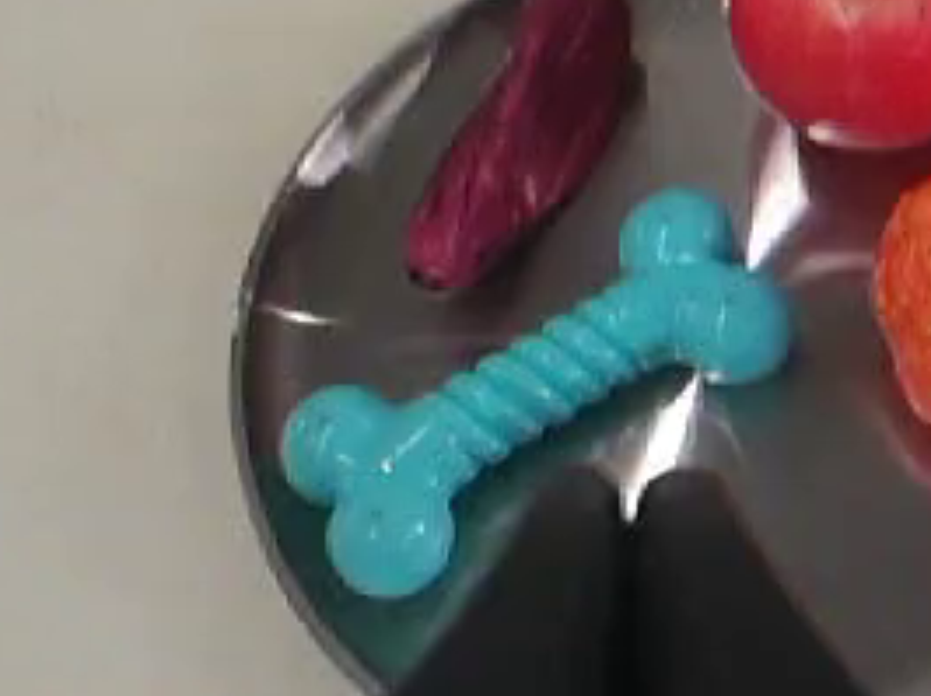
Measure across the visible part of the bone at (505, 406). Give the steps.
Physical size ≈ 12.3 cm
Edge pixels: (333, 512), (739, 263)
Size in pixels = √((739 − 333)² + (512 − 263)²) = 476 px
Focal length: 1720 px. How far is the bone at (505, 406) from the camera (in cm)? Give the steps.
Depth = focal length × physical size ÷ size in pixels = 1720 × 12.3 ÷ 476 = 44.4 cm
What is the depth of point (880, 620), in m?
0.415
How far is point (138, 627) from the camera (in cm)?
45.1
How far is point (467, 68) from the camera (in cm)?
51.1
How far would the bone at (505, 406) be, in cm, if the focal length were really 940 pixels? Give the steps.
Depth = focal length × physical size ÷ size in pixels = 940 × 12.3 ÷ 476 = 24.3 cm
